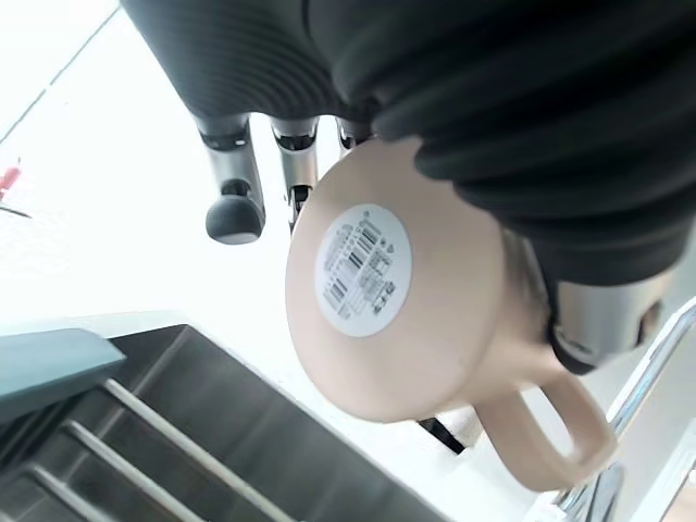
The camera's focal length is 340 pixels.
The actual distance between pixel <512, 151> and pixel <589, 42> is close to 15mm.
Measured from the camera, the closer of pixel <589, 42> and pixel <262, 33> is pixel <589, 42>.
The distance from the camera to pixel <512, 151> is 52mm.
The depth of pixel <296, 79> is 76mm.
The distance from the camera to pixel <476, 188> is 61mm.
